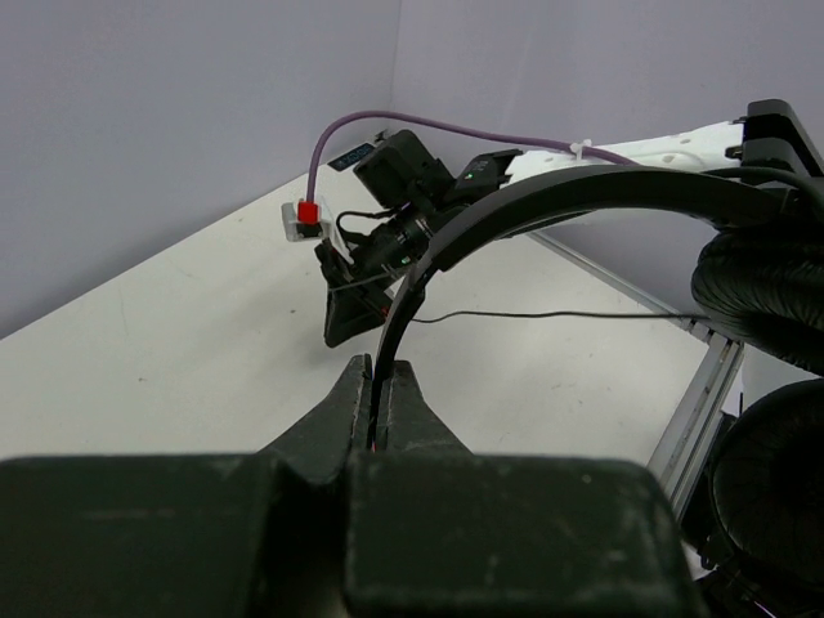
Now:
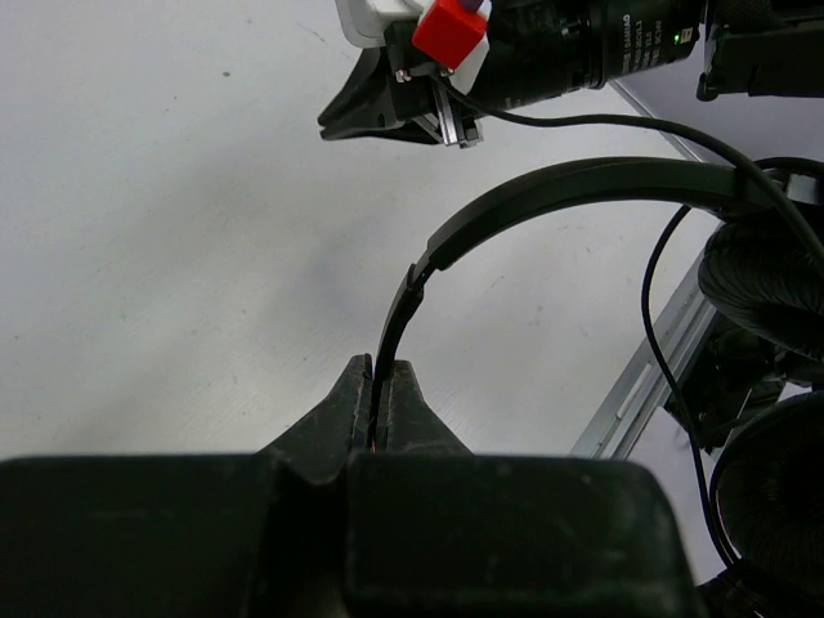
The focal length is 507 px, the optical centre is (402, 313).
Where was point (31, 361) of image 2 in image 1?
hidden
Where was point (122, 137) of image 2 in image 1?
[226, 364]
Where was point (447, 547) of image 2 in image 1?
on the gripper
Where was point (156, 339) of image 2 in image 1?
hidden
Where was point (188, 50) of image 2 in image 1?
[267, 300]
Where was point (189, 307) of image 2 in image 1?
hidden
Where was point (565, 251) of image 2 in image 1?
[560, 406]
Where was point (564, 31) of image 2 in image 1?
moved
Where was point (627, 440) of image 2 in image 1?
hidden
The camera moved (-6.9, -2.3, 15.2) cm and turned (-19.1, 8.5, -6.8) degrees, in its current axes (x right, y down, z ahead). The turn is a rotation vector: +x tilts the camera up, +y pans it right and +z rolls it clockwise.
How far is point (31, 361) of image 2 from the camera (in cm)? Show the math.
Match in image 1: hidden, so can't triangulate
Depth ≈ 35.7 cm
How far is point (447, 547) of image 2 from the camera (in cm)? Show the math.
Match in image 1: it moves with the camera, so can't triangulate
Depth ≈ 3.1 cm
